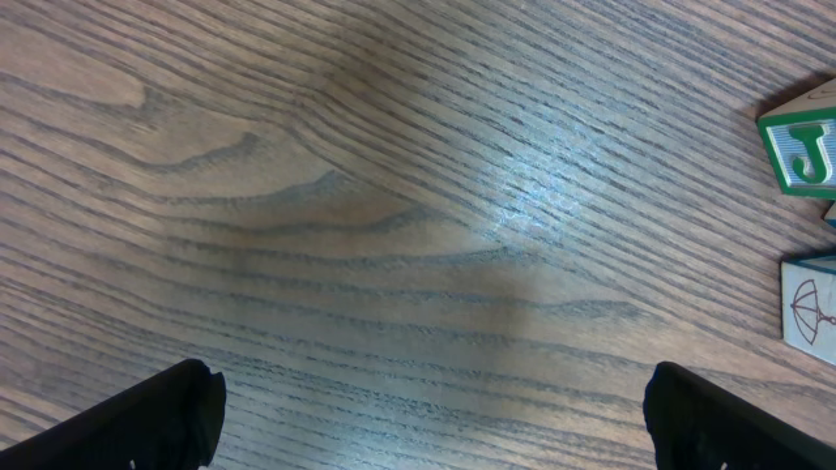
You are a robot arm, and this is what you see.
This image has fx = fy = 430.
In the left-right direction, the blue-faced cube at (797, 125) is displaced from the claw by 11.4 centimeters to the right.
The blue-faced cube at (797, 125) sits 12.6 centimeters from the camera.
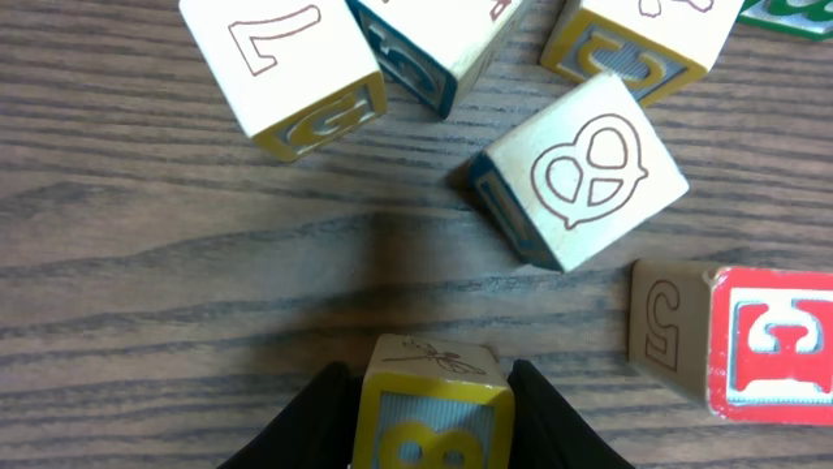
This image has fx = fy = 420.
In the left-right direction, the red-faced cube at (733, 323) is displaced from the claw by 6.3 centimeters to the right.
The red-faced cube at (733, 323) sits 8.2 centimeters from the camera.
